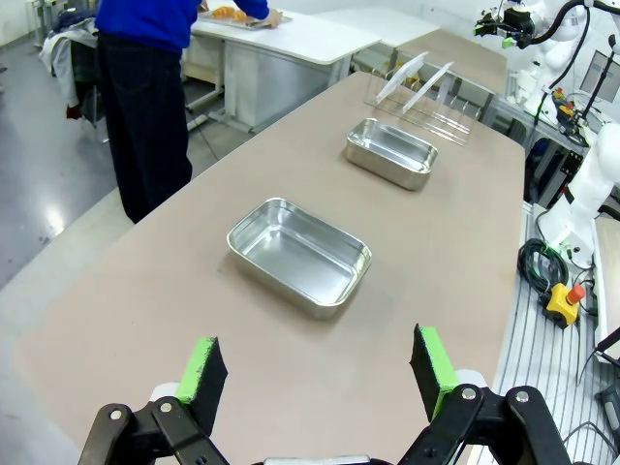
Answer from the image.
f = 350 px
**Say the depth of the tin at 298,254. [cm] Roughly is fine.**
It's 54 cm away.

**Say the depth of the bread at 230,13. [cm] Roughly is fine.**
It's 140 cm away.

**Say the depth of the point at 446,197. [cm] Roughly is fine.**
It's 69 cm away.

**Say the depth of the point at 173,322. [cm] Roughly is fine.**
It's 43 cm away.

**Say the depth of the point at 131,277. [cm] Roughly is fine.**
It's 46 cm away.

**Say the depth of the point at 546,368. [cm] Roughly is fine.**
It's 60 cm away.

